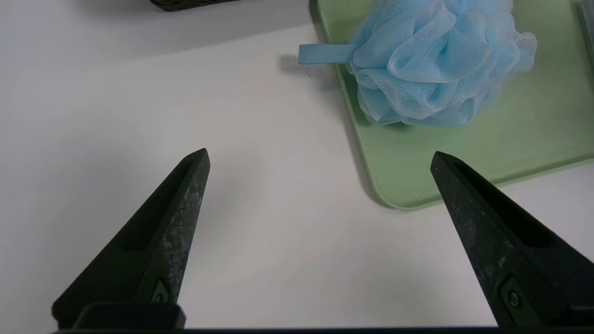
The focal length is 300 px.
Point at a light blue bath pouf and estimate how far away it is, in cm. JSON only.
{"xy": [432, 61], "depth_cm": 22.0}
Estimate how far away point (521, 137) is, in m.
0.315
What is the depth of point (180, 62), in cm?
32.0
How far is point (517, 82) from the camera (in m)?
0.327
